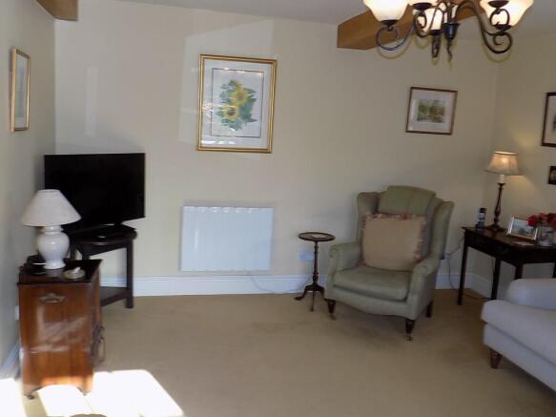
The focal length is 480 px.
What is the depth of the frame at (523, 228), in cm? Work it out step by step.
Edge pixels: (508, 225), (537, 232)
Real span ≈ 25.2 cm
Span in pixels = √((537 − 508)² + (232 − 225)²) = 30 px
Depth = focal length × real span ÷ span in pixels = 480 × 25.2 ÷ 30 = 403.2 cm
